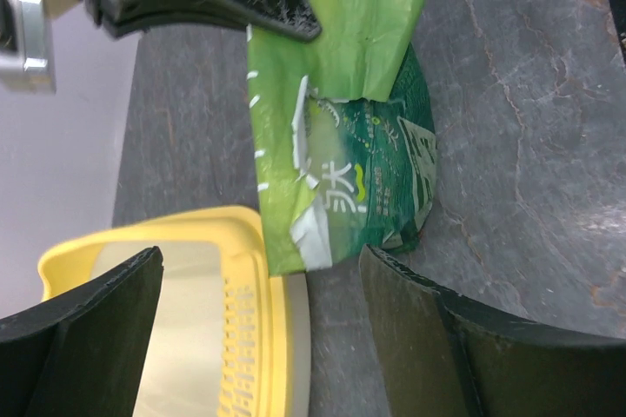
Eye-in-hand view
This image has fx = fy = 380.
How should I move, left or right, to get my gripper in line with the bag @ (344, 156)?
right
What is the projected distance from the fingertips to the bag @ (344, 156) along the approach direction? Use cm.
8.3 cm
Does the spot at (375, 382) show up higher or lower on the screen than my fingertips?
lower
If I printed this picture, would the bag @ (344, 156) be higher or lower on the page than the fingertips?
higher
